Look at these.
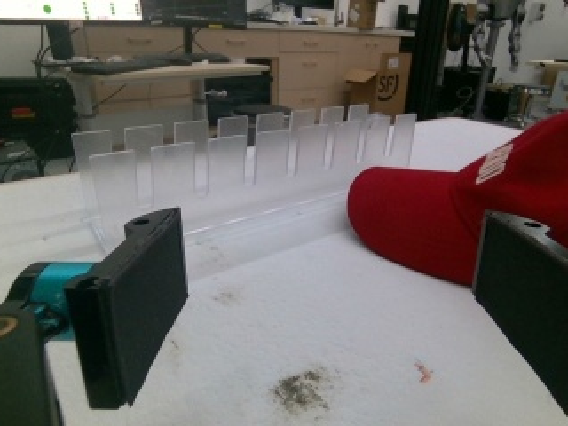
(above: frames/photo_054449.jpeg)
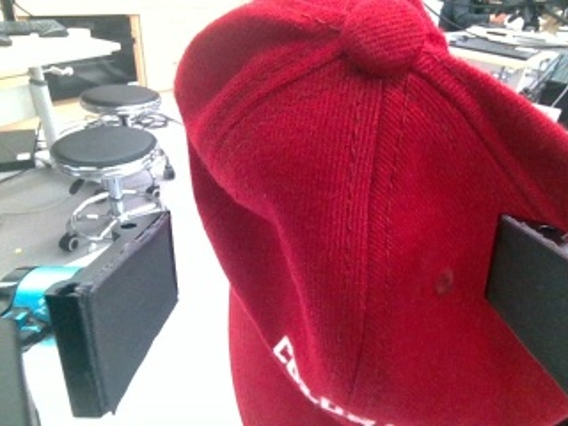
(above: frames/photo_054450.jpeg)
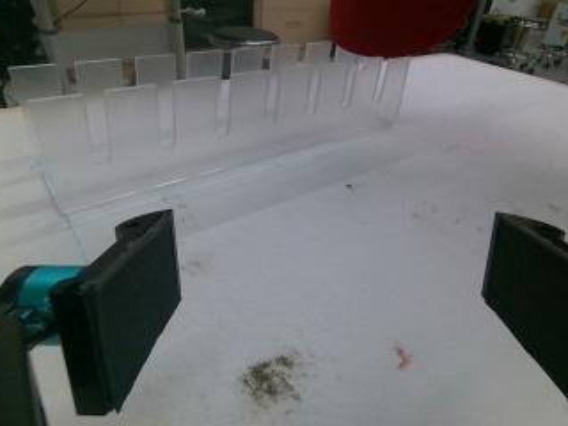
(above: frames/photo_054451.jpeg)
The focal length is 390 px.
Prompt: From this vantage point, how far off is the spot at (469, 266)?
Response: Its depth is about 210 mm.

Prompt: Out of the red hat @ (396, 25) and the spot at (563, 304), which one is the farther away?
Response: The red hat @ (396, 25) is further.

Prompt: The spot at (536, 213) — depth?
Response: It's about 260 mm away.

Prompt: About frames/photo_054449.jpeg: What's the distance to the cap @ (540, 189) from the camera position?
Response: Somewhere near 206 mm.

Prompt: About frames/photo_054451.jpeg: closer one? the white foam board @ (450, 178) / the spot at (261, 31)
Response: The white foam board @ (450, 178) is nearer.

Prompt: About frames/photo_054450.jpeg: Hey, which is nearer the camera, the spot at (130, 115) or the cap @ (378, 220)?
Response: Closer: the cap @ (378, 220)

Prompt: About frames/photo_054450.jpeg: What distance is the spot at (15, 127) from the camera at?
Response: Roughly 2234 mm from the viewpoint.

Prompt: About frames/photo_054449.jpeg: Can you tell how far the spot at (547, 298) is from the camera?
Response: Its depth is about 74 mm.

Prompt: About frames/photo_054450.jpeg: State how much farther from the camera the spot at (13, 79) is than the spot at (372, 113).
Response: By about 1546 mm.

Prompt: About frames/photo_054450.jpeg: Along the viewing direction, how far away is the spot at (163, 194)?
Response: I'd say 1809 mm.

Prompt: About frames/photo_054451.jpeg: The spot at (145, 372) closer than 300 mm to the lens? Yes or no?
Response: Yes.

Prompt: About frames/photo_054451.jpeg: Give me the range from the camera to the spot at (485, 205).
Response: Looks like 264 mm.

